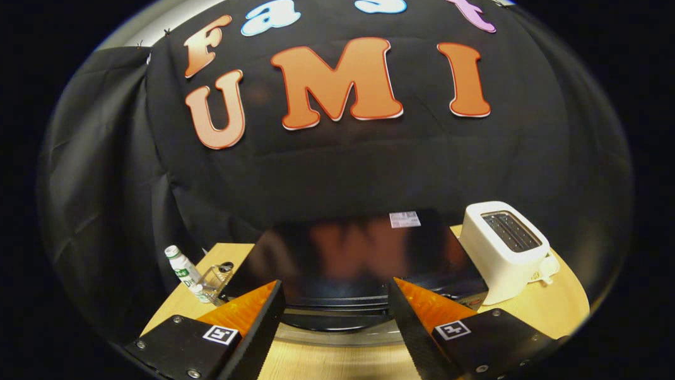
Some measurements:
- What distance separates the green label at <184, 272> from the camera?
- 30.4 centimeters
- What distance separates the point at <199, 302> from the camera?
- 34.5 centimeters
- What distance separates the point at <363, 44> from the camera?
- 43.6 centimeters
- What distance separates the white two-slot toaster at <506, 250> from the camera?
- 23.3 centimeters
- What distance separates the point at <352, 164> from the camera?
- 59.7 centimeters
